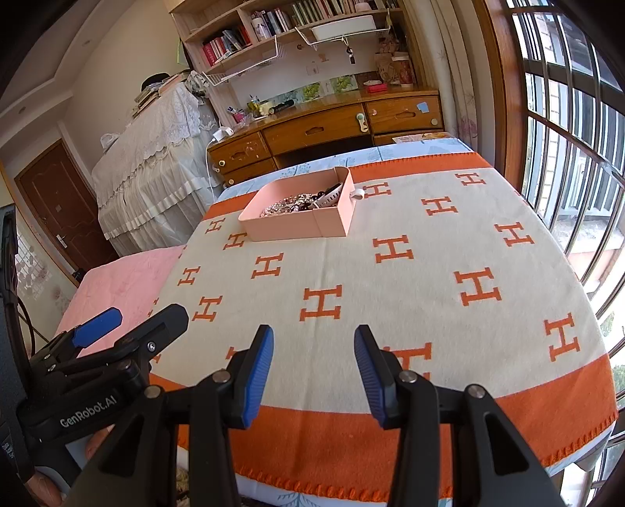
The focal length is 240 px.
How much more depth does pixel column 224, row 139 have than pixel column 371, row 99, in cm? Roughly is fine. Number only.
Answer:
27
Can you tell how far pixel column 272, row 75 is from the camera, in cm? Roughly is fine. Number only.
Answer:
115
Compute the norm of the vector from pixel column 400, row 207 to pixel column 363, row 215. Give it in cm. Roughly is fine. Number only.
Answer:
6
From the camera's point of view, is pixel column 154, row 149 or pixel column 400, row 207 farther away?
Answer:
pixel column 154, row 149
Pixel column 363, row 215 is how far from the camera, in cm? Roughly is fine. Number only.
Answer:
35
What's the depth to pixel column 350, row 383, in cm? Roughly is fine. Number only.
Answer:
19
